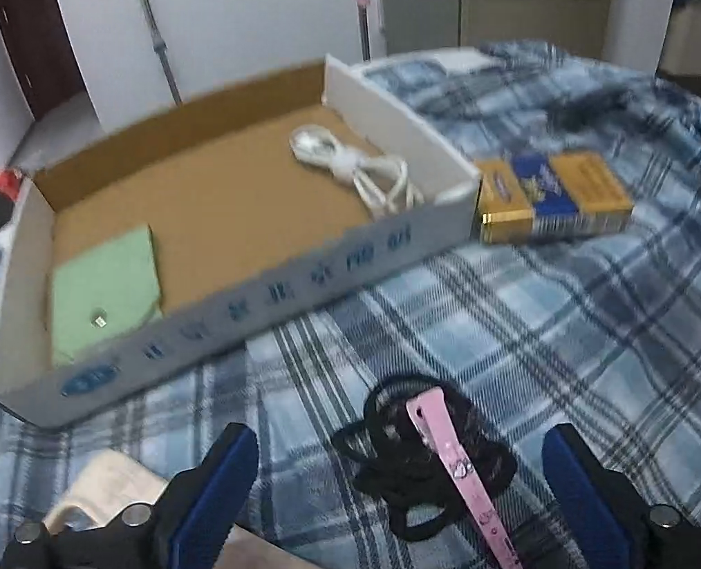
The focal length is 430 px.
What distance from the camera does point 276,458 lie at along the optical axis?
0.477 feet

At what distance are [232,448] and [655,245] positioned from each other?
221 mm

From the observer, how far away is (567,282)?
182 mm

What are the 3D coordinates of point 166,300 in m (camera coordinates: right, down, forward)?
(-0.093, 0.007, 0.200)

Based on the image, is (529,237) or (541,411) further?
(529,237)

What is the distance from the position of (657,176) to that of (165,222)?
319 millimetres

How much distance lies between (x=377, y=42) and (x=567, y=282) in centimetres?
137.9

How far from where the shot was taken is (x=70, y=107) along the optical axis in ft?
9.305

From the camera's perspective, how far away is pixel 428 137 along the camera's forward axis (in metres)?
0.207

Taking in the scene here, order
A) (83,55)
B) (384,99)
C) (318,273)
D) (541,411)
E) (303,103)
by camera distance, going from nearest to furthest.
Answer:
(541,411), (318,273), (384,99), (303,103), (83,55)

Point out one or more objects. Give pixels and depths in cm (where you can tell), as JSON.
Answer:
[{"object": "pink strap", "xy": [463, 474], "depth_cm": 11.8}, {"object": "green pouch", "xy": [103, 282], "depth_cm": 20.5}, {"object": "coiled white cable", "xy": [359, 171]}, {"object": "plaid shirt", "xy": [642, 366], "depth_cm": 14.8}, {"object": "box", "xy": [262, 297], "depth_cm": 16.7}]

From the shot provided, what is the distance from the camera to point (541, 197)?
0.198 m

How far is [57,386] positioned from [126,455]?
0.140 ft

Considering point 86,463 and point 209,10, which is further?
point 209,10

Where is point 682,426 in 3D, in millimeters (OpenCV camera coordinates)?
(134, 57, 127)

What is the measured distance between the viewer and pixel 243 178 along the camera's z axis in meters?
0.259

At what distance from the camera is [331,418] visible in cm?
15.4

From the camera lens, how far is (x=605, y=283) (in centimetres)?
17.8
